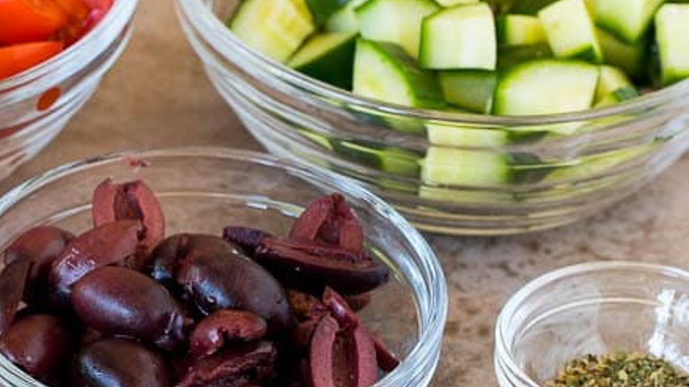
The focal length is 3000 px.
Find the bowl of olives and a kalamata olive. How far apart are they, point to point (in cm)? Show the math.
Bowl of olives: at (197, 321), depth ≈ 63.8 cm
Kalamata olive: at (129, 305), depth ≈ 62.8 cm
Offset in the image plane ≈ 1.5 cm
Depth offset = 63.8 - 62.8 = 1.0 cm
Straight-line distance = √(offset in the image plane² + depth offset²) = √(1.5² + 1.0²) = 1.8 cm
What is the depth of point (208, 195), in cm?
71.1
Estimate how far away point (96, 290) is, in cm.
63.0
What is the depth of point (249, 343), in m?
0.63
